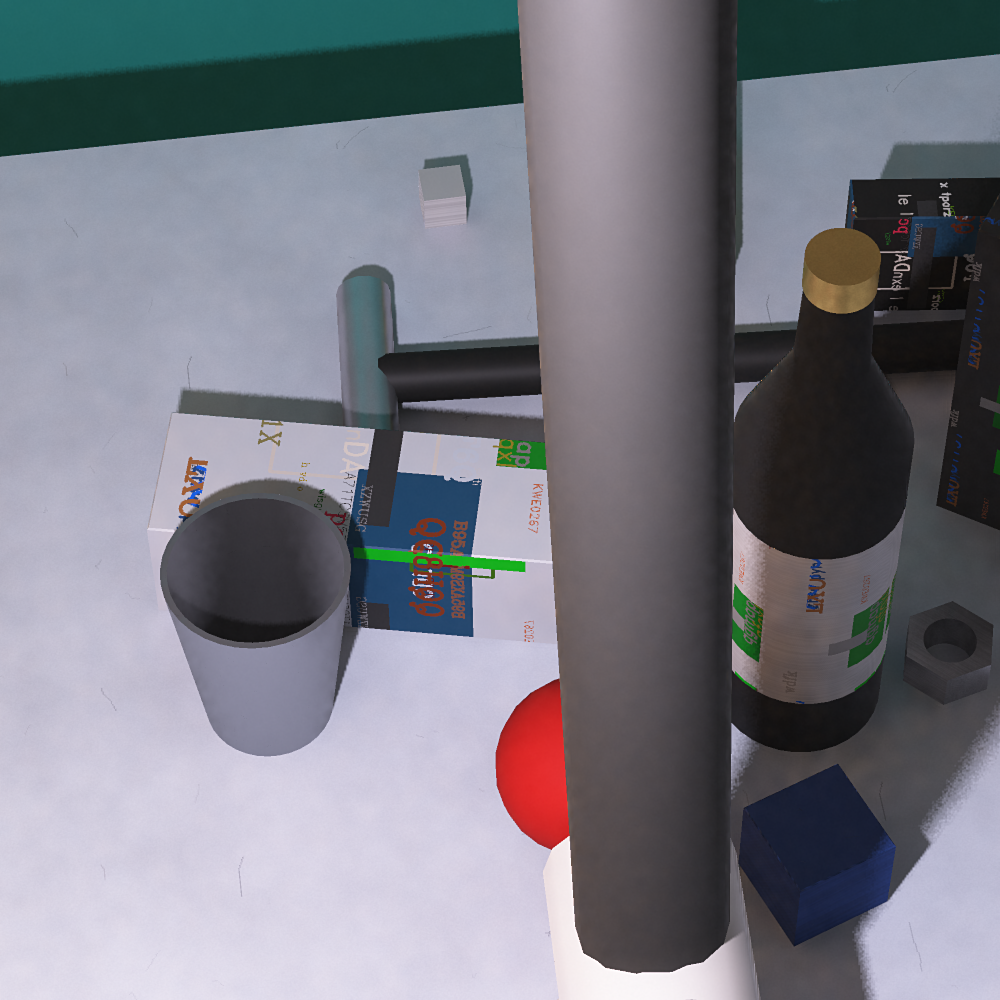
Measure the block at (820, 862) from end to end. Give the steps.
Real size ~ 6.5 cm
Opposite edges: (785, 789), (848, 919)
Size in the image = sqrt((848 - 785)**2 + (919 - 789)**2) = 144 px
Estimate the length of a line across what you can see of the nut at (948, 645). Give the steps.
Real size ~ 4.8 cm
Opposite edges: (944, 704), (952, 601)
Size in the image = sqrt((952 - 944)**2 + (704 - 601)**2) = 103 px
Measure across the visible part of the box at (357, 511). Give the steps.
Real size ~ 9.2 cm
Opposite edges: (348, 626), (364, 428)
Size in the image = sqrt((364 - 348)**2 + (626 - 428)**2) = 199 px
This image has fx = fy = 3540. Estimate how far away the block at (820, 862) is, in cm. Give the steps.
Distance from the camera = focal length * real size / size in the image = 3540 * 6.5 / 144 = 159.8 cm
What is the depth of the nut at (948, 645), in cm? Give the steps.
Distance from the camera = focal length * real size / size in the image = 3540 * 4.8 / 103 = 165.0 cm
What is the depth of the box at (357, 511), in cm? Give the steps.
Distance from the camera = focal length * real size / size in the image = 3540 * 9.2 / 199 = 163.7 cm
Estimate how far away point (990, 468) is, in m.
1.65
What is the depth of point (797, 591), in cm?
150.9
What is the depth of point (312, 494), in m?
1.62
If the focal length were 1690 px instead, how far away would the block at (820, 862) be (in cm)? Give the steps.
Distance from the camera = focal length * real size / size in the image = 1690 * 6.5 / 144 = 76.3 cm
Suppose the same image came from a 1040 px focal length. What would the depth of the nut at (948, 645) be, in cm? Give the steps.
Distance from the camera = focal length * real size / size in the image = 1040 * 4.8 / 103 = 48.5 cm
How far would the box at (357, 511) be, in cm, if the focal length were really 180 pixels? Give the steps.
Distance from the camera = focal length * real size / size in the image = 180 * 9.2 / 199 = 8.3 cm
